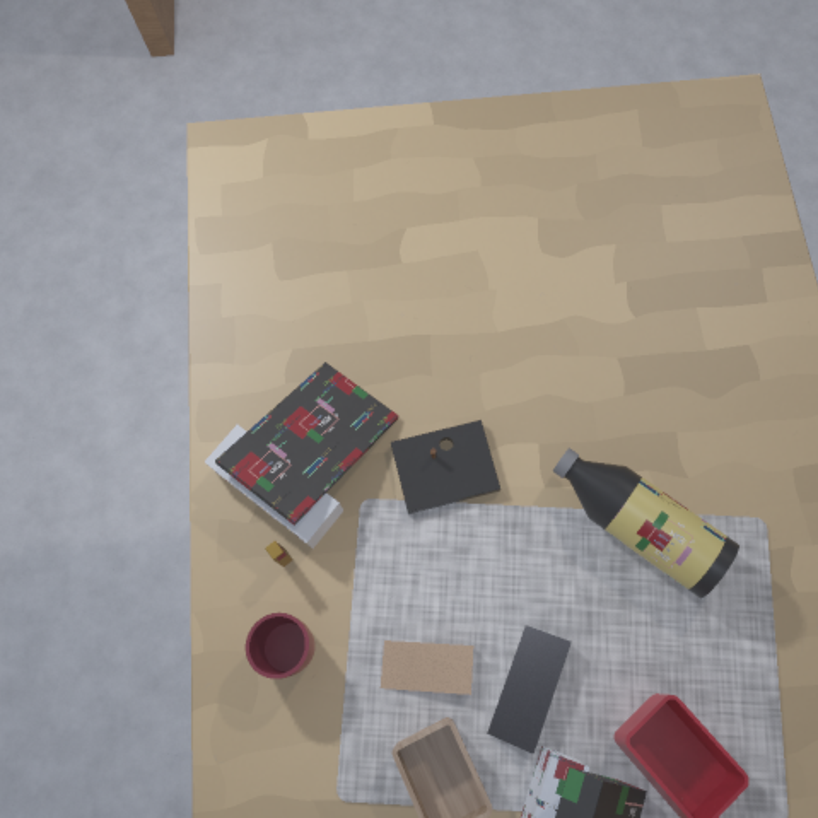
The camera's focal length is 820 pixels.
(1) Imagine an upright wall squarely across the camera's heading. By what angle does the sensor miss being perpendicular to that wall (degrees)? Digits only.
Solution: 18
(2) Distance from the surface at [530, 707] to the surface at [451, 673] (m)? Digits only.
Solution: 0.082
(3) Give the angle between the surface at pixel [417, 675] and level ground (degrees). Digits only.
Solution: 11
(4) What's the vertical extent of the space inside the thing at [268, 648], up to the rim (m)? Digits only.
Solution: 0.056
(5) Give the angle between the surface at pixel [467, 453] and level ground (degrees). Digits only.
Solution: 0
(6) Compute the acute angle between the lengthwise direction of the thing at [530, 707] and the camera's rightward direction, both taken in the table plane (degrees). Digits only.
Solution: 67
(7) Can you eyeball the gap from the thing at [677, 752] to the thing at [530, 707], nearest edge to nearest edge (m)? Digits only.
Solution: 0.069
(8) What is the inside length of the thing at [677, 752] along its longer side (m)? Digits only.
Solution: 0.094
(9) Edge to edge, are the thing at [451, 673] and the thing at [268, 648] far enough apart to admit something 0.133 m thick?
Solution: no
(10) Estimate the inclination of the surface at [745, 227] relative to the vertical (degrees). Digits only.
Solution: 90
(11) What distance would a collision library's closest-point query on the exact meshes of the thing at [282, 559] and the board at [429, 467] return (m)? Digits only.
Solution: 0.127
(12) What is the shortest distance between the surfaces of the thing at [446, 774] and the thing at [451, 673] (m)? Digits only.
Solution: 0.023
